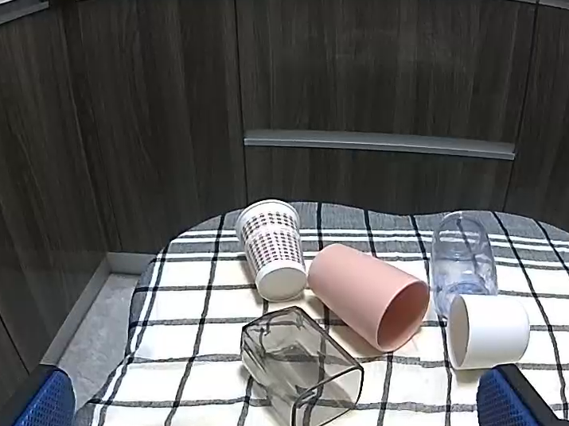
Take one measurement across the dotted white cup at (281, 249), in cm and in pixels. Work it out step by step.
Actual size ~ 6.1 cm
Endpoints: (245, 255), (302, 246)
Apparent size = sqrt((302 - 245)**2 + (255 - 246)**2) = 58 px
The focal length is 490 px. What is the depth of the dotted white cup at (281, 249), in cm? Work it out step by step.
Depth = focal length * actual size / apparent size = 490 * 6.1 / 58 = 51.5 cm
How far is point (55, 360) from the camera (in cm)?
102.6
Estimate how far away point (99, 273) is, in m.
1.249
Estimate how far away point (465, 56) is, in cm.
88.5
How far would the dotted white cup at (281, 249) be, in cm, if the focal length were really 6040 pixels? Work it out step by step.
Depth = focal length * actual size / apparent size = 6040 * 6.1 / 58 = 635.2 cm
